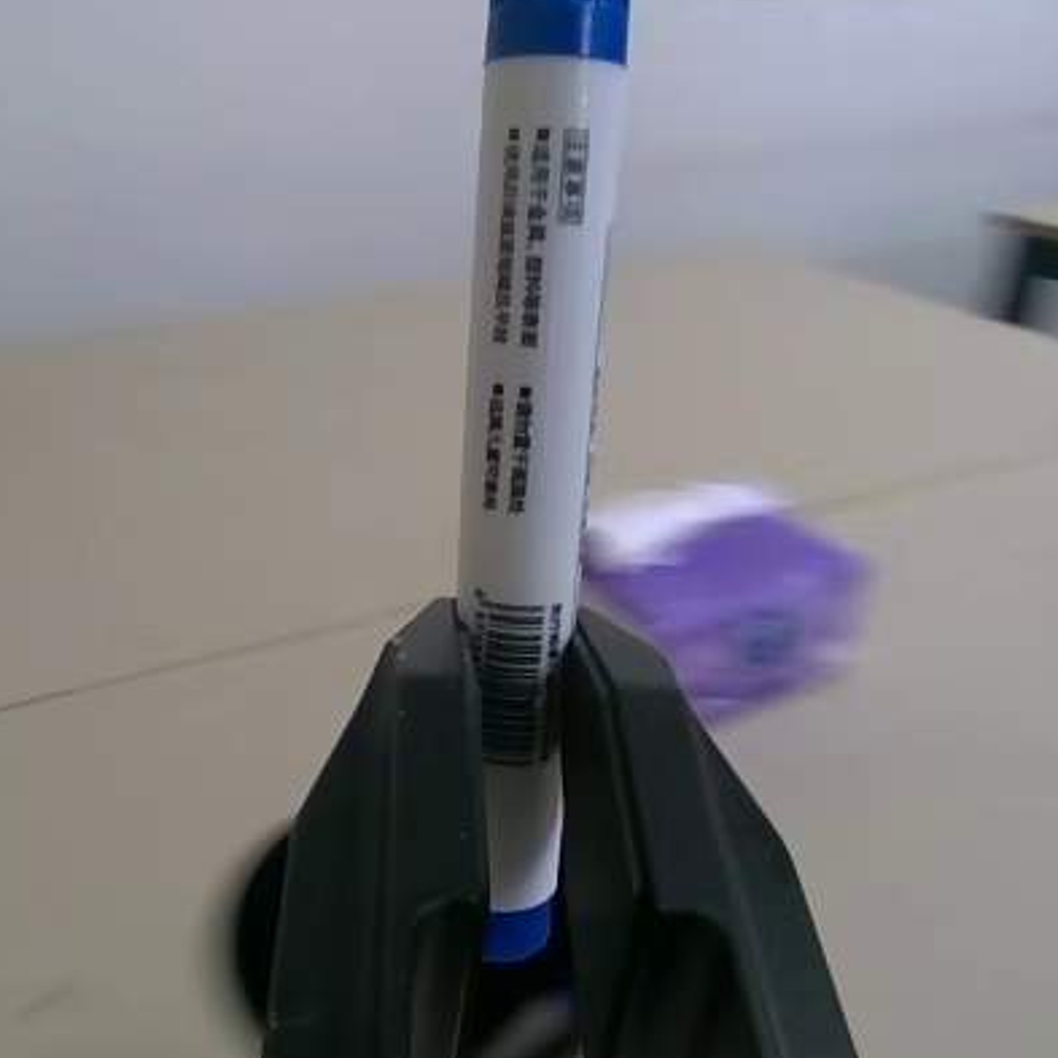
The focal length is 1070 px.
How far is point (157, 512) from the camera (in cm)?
64.9
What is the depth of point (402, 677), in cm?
10.8
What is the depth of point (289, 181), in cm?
121.7
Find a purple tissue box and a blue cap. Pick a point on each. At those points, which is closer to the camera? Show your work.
Purple tissue box: at (749, 601), depth ≈ 42.8 cm
Blue cap: at (558, 1), depth ≈ 9.8 cm
Depths: 9.8 < 42.8
Answer: blue cap
